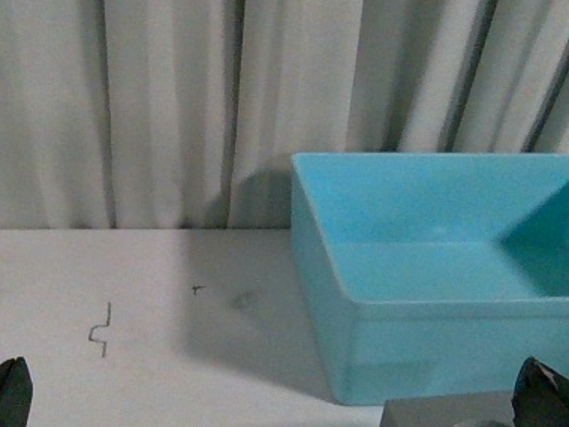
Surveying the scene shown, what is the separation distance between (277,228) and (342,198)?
0.268 ft

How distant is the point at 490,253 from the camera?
63.8cm

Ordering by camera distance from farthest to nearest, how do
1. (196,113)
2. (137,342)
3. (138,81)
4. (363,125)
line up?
(363,125) > (196,113) > (138,81) > (137,342)

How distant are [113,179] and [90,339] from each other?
180mm

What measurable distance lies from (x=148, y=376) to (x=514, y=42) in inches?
17.18

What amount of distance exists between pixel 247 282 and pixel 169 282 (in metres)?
0.073

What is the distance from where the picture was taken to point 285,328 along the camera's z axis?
508mm

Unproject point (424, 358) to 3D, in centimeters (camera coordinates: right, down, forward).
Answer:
(9.4, 9.8, 41.5)

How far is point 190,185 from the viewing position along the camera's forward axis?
611mm

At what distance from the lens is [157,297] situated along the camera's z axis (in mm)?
527

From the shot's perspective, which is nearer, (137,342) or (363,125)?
(137,342)

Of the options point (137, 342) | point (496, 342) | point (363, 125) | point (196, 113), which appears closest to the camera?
point (496, 342)

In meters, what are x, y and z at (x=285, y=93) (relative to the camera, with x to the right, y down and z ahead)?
(-0.001, -0.109, 0.554)

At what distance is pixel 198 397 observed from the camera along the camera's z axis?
0.430 m

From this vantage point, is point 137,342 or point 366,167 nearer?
point 137,342

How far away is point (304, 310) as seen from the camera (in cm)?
53.0

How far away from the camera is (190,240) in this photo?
61.6 centimetres

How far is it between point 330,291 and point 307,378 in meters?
0.081

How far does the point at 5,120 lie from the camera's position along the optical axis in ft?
1.727

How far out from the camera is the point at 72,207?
0.595 m

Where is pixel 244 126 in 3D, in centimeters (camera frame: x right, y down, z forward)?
(-3.9, -8.2, 57.0)

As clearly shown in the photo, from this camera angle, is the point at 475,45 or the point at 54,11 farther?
the point at 475,45

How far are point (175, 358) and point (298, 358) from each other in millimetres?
98
